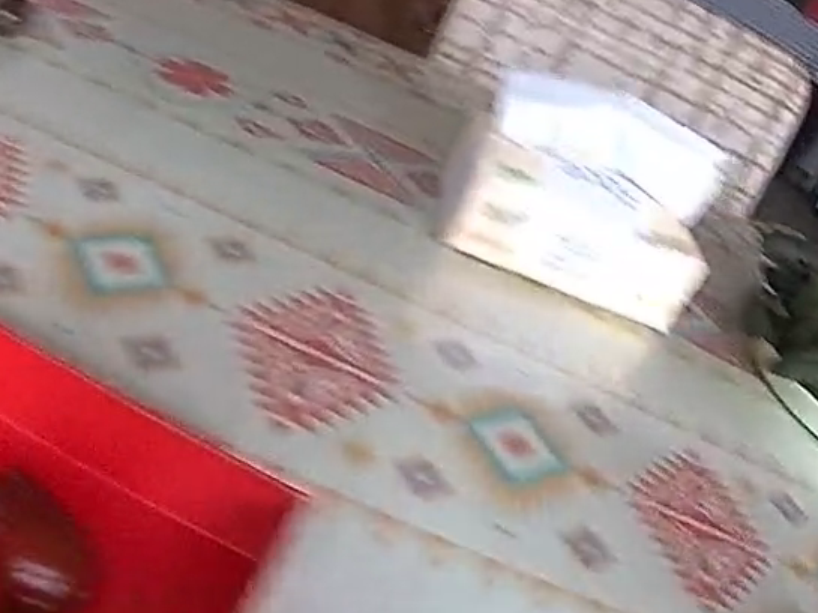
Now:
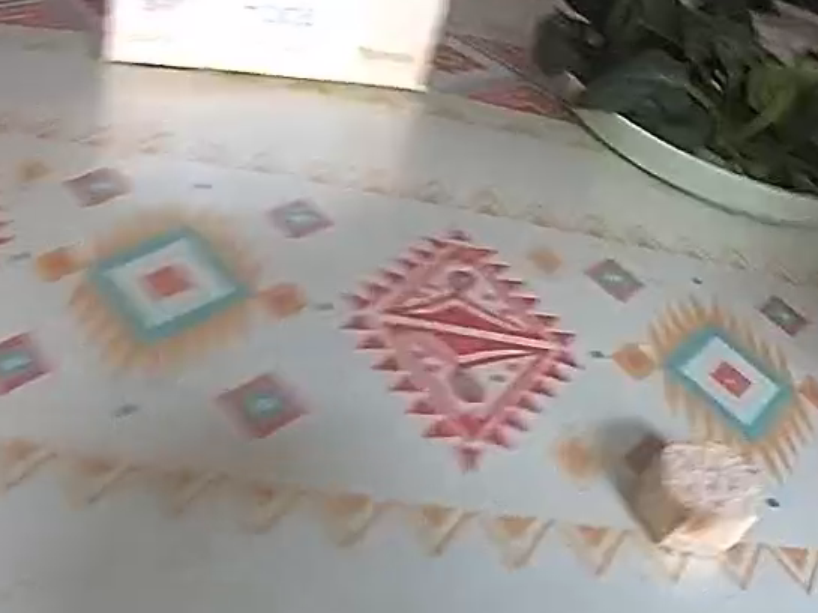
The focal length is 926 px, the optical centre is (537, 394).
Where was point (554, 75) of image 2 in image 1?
[752, 339]
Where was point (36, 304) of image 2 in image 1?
[431, 437]
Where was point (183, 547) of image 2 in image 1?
out of view
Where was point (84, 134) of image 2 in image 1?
[434, 305]
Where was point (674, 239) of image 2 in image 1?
out of view
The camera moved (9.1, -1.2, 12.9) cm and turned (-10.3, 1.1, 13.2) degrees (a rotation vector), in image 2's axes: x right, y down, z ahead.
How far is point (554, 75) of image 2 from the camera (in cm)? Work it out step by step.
In image 1: (752, 339)
Lens distortion: too large to triangulate
Depth ≈ 41.7 cm
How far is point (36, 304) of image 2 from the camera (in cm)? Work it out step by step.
In image 1: (431, 437)
Lens distortion: too large to triangulate
Depth ≈ 23.6 cm
